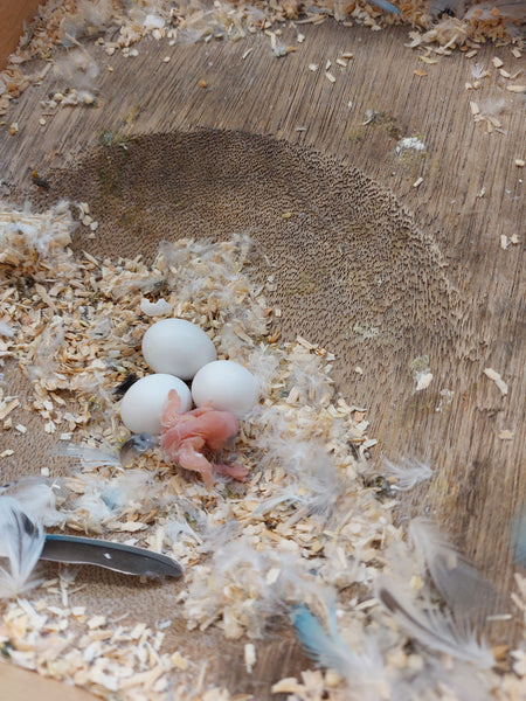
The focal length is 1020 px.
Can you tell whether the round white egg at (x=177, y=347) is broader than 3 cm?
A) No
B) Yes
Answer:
A
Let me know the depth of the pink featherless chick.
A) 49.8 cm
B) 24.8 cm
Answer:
B
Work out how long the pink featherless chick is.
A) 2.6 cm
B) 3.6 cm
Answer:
A
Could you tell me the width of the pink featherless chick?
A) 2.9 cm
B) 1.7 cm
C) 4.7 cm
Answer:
B
